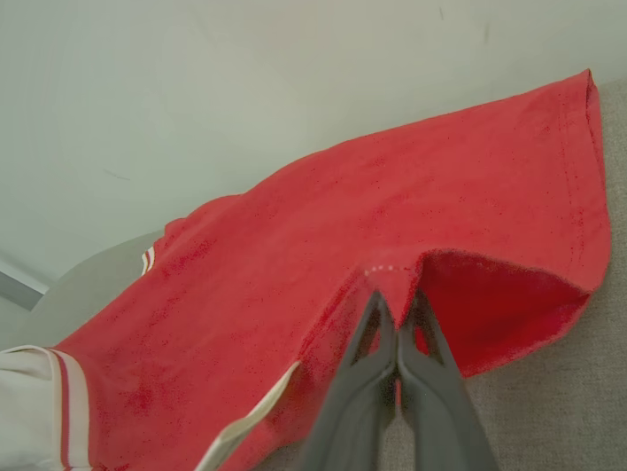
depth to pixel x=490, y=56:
407 millimeters.
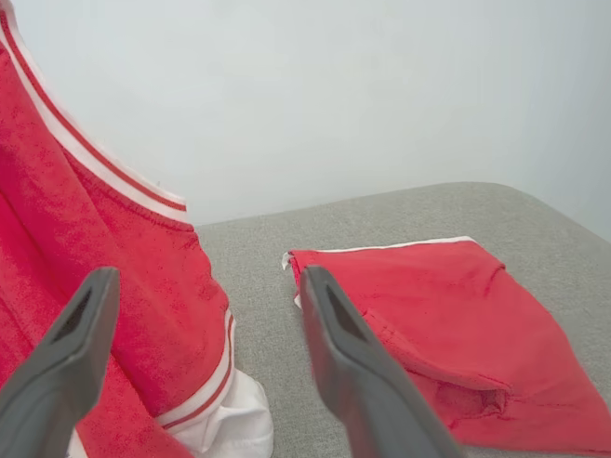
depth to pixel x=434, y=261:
349 millimeters.
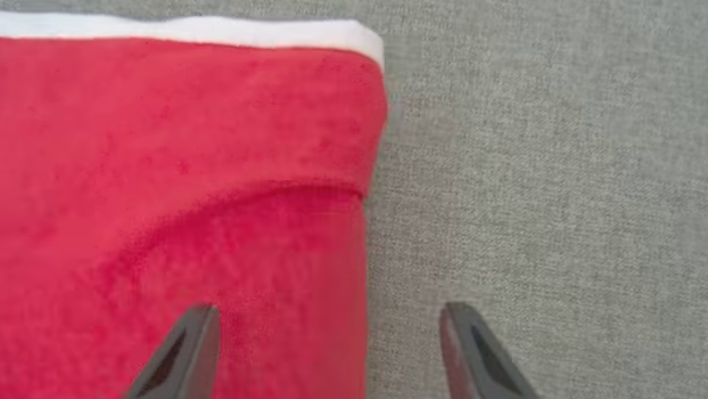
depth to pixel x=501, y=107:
167 millimeters.
